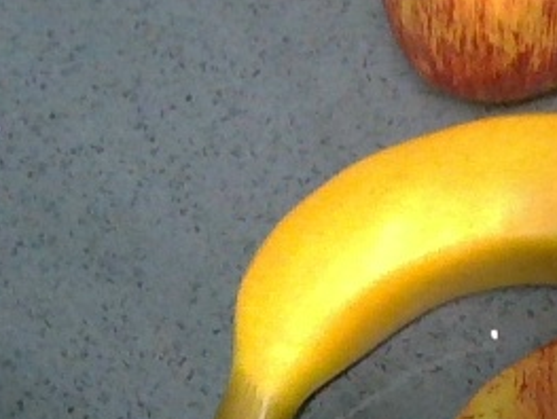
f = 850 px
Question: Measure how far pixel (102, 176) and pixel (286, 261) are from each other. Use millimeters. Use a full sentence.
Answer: distance from pixel (102, 176) to pixel (286, 261) is roughly 93 mm

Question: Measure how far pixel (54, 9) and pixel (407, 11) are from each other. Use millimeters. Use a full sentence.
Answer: distance from pixel (54, 9) to pixel (407, 11) is roughly 152 mm

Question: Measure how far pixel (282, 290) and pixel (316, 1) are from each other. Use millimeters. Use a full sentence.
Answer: distance from pixel (282, 290) to pixel (316, 1) is roughly 122 mm

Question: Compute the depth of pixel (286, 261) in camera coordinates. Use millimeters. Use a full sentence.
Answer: The distance between the lens and pixel (286, 261) is 196 mm.

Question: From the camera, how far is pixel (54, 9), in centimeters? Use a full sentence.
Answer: The distance between the lens and pixel (54, 9) is 31.8 cm.

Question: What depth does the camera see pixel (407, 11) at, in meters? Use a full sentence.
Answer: The camera sees pixel (407, 11) at a depth of 0.214 m.

